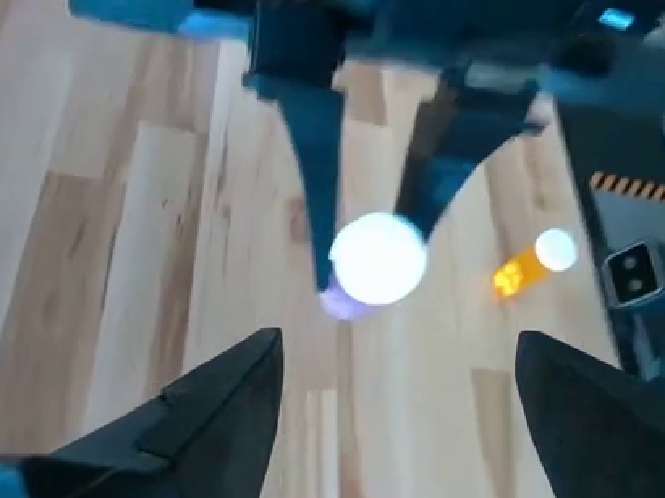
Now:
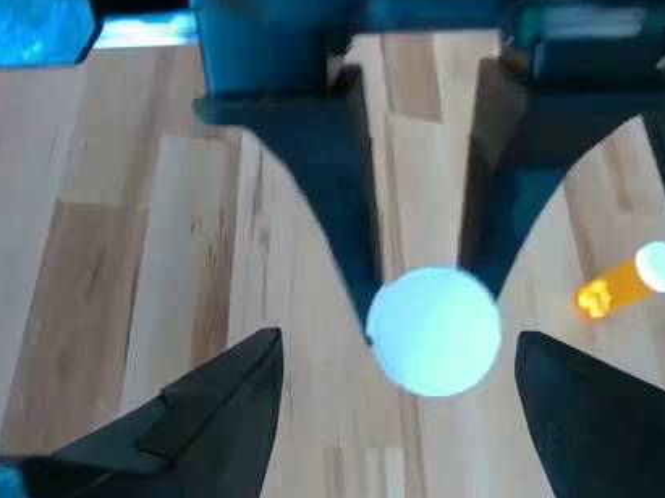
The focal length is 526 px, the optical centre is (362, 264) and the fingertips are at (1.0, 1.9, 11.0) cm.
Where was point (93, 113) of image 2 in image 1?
[80, 101]
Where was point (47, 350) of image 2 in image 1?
[35, 296]
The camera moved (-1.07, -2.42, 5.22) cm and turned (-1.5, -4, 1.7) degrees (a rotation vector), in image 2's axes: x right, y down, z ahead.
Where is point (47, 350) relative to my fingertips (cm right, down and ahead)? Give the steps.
Same point in image 1: (35, 296)
Lens distortion: small
With the camera's turn undone = (35, 296) rotated by (1.5, 4, -1.7) degrees = (85, 290)
Disparity in y = 290 - 350 = -60 px
Pixels from centre = 290 - 264 = 26 px
Depth = (focal length * move down - pixels from centre * move ahead) / disparity = (526 * (-2.42) - 26 * 5.22) / (-60) = (-1272.92 - 135.72) / (-60) = -1408.64 / (-60) = 23.5 cm
Right of the camera = (x - centre x) * depth / focal length = (47 - 362) * 23.5 / 526 = -14.1 cm
Down from the camera = (y - centre y) * depth / focal length = (350 - 264) * 23.5 / 526 = 3.8 cm
Offset = (right, down, depth) - fingertips = (-14.1, 3.8, 23.5) - (1.0, 1.9, 11.0) = (-15.1, 1.9, 12.5) cm
Between the fingers? no
